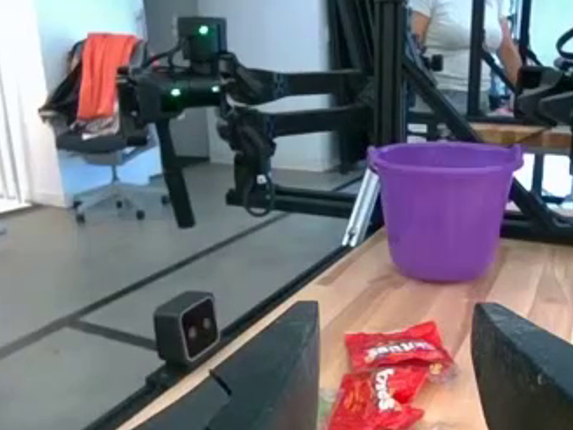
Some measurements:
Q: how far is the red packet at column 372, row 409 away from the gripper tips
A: 28.0 centimeters.
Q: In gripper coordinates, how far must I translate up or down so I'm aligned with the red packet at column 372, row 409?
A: Down: 18.1 centimeters.
